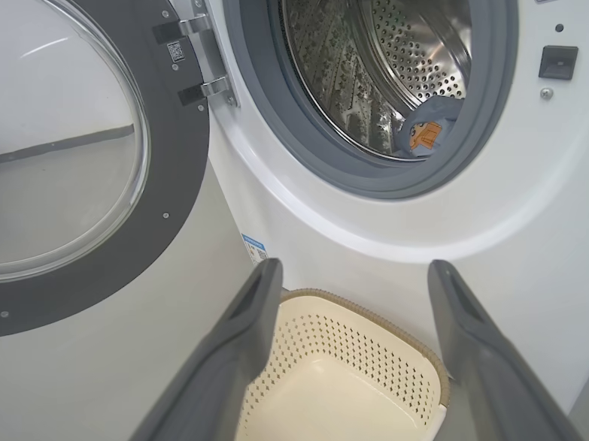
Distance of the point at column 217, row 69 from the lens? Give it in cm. Approx. 47.3 centimetres
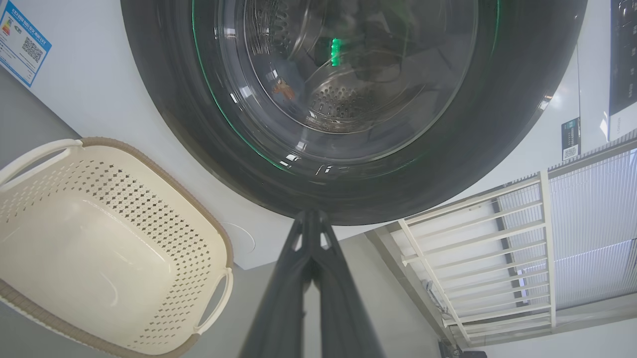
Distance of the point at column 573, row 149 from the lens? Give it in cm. Approx. 32.2 centimetres
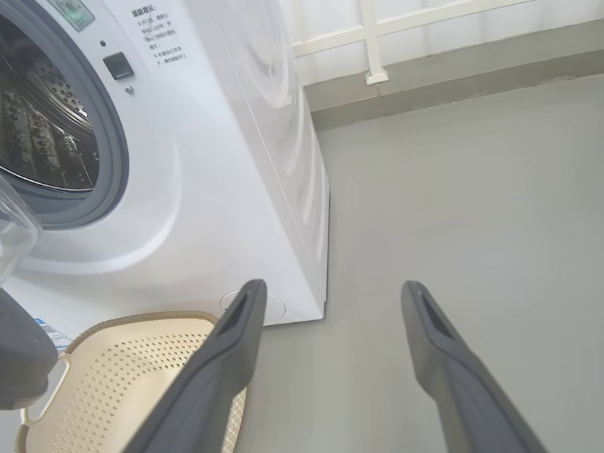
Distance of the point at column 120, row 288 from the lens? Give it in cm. Approx. 53.6 centimetres
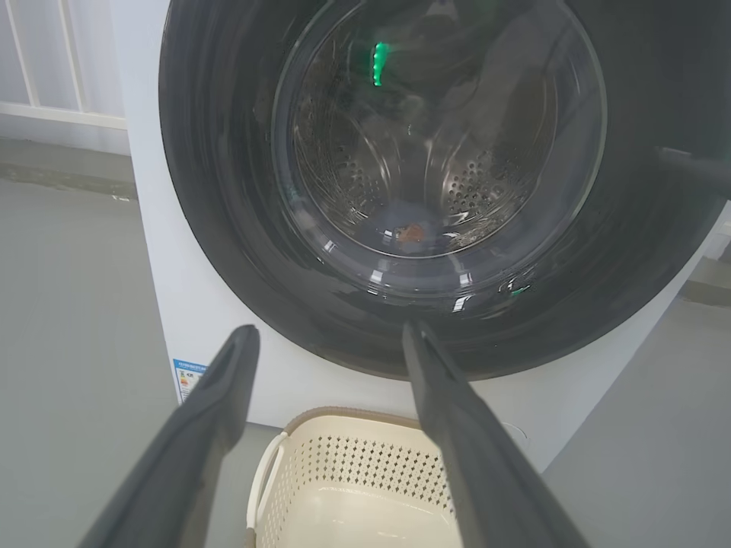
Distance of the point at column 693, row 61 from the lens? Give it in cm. Approx. 25.4 centimetres
